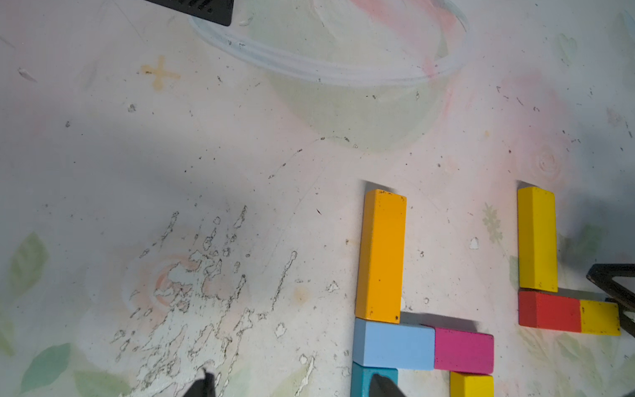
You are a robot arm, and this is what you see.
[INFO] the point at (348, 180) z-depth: 22.5 cm
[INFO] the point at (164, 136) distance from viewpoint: 17.8 cm
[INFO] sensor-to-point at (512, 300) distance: 27.0 cm
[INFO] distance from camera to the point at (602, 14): 41.8 cm
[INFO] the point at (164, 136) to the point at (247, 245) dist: 8.6 cm
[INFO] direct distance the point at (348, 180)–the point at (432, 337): 12.6 cm
